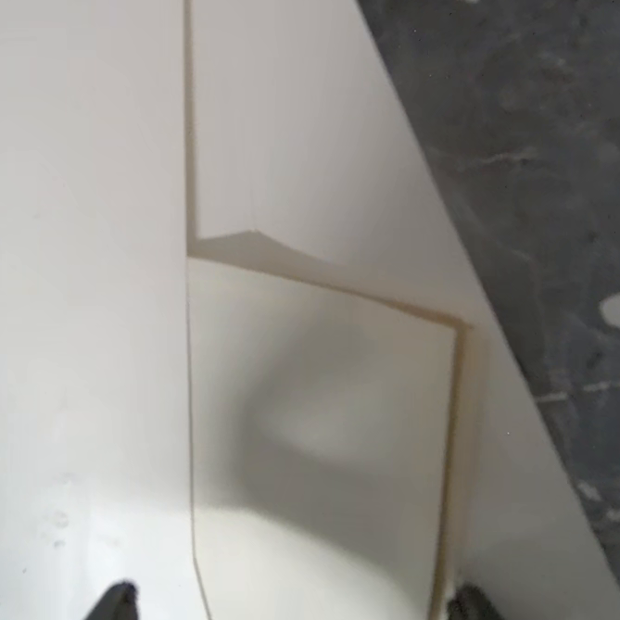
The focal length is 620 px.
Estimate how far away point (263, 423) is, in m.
0.108
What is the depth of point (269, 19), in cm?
9.8
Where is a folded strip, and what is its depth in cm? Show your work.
Location: (311, 423)
Edges: (194, 536), (439, 536)
Apparent size = 439 − 194 = 245 px
Physical size ≈ 4.5 cm
Depth = focal length × physical size ÷ apparent size = 620 × 4.5 ÷ 245 = 11.4 cm
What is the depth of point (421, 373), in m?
0.099
